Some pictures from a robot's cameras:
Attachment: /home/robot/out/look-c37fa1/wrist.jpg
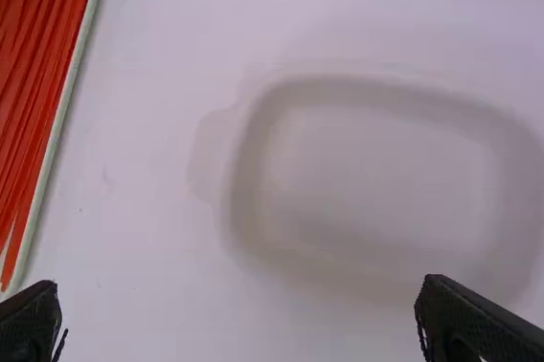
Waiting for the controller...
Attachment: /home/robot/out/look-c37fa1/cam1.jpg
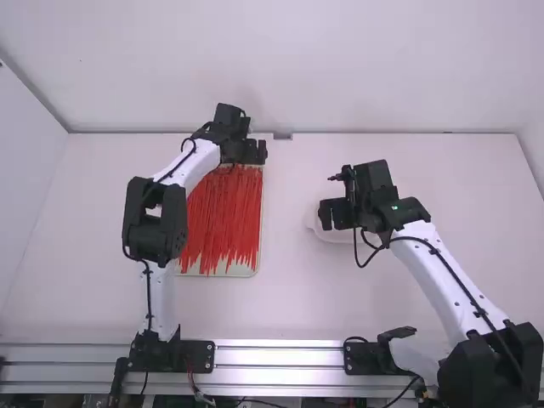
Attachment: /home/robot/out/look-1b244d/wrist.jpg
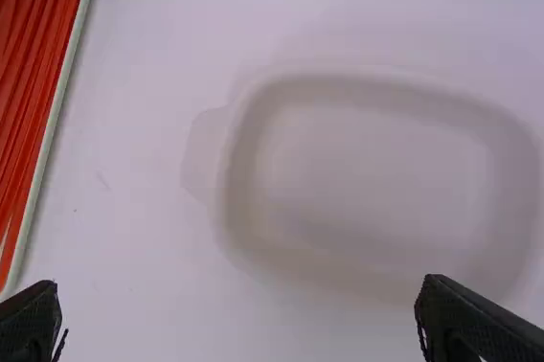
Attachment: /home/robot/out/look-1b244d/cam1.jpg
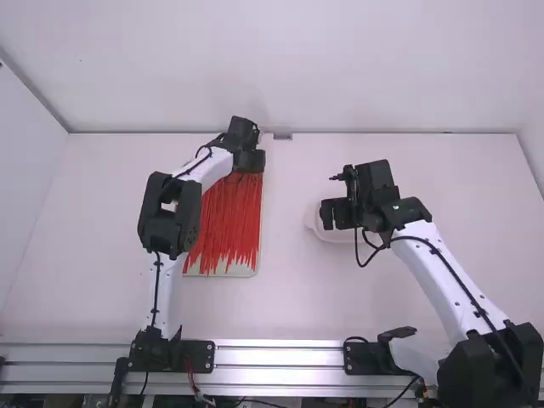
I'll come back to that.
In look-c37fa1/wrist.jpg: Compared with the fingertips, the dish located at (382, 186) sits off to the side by 0.098 meters right.
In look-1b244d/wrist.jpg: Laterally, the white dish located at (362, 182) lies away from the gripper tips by 0.085 meters right.
